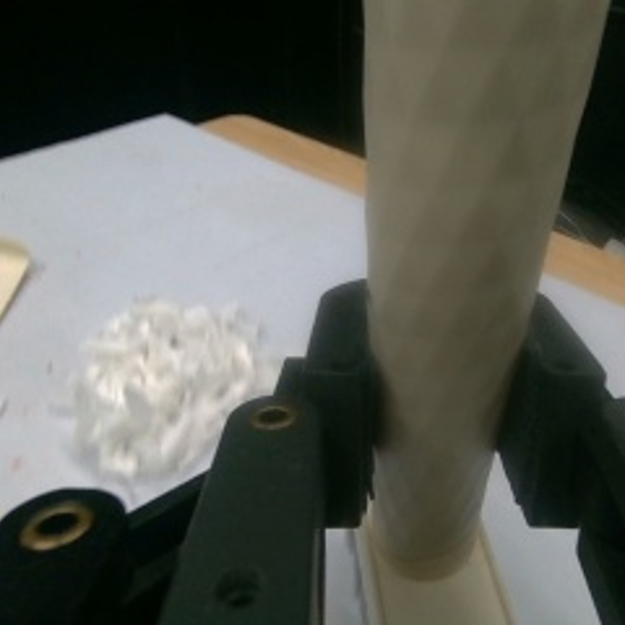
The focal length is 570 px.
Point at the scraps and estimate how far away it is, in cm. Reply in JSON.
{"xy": [162, 378], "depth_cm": 28.0}
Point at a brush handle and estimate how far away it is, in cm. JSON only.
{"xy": [459, 261], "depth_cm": 6.9}
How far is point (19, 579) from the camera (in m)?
0.050
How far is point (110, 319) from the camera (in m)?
0.336
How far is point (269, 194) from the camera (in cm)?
47.7
